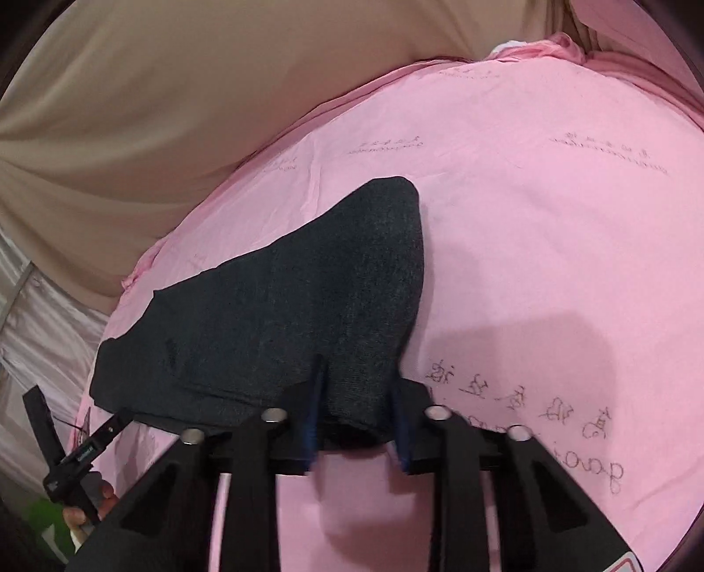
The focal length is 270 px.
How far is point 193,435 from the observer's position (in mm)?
62

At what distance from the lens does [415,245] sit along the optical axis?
0.141m

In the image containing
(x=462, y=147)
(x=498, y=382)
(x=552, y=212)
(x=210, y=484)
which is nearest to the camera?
(x=210, y=484)

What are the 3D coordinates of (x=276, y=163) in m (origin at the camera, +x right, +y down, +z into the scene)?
(-0.135, -0.221, 0.409)

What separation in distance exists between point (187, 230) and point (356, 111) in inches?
16.90

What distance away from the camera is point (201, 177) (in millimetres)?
442

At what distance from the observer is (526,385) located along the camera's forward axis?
0.268 feet

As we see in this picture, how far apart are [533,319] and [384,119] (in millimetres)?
308

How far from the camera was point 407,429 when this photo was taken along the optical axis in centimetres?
7.2

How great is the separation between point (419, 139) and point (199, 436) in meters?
0.273

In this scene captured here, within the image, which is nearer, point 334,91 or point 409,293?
point 409,293

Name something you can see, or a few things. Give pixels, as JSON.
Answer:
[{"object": "pants", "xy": [308, 308]}]

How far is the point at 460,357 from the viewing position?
103mm

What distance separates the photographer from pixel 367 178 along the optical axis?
22.9cm

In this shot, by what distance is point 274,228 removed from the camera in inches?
10.84

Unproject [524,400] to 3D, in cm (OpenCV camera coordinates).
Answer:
(6.1, 3.8, 7.9)

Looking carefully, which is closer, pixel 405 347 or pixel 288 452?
pixel 288 452

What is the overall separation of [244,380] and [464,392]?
13.0cm
